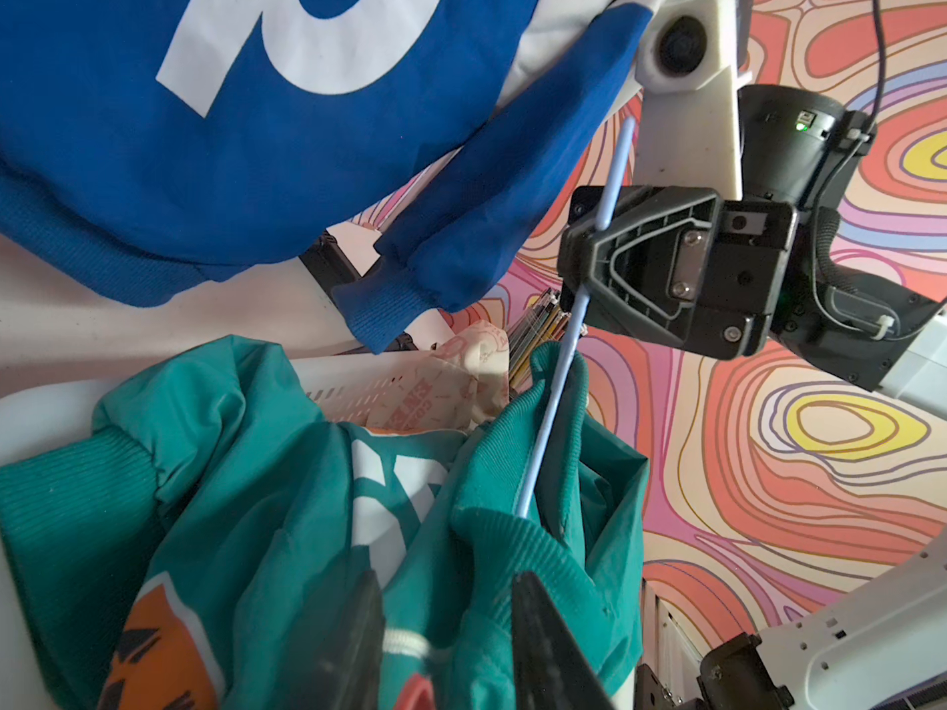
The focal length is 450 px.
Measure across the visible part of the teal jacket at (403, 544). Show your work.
Real span ≈ 26.3 cm
Edge pixels: (3, 537), (642, 549)
Span in the image = √((642 − 3)² + (549 − 537)²) = 639 px
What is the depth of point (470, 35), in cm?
20.2
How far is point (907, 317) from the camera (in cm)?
25.6
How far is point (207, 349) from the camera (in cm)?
18.2
